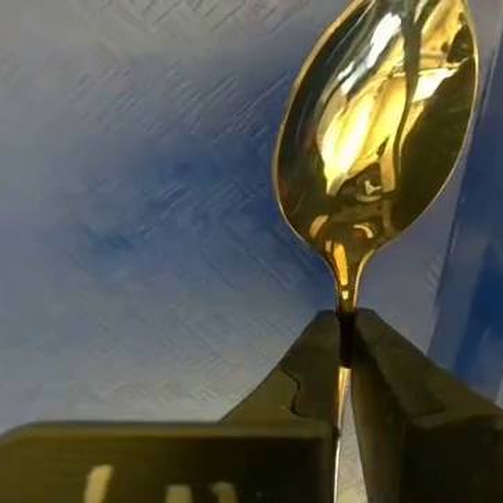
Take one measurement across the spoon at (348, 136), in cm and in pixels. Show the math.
True size ~ 3.5 cm
Endpoints: (290, 101), (440, 191)
Size in the image = sqrt((440 - 290)**2 + (191 - 101)**2) = 175 px
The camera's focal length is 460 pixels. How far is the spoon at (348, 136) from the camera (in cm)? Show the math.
Depth = focal length * true size / size in the image = 460 * 3.5 / 175 = 9.2 cm
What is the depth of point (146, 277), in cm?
11.0
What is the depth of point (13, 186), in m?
0.098
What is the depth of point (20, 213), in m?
0.100
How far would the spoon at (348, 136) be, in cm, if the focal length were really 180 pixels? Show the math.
Depth = focal length * true size / size in the image = 180 * 3.5 / 175 = 3.6 cm
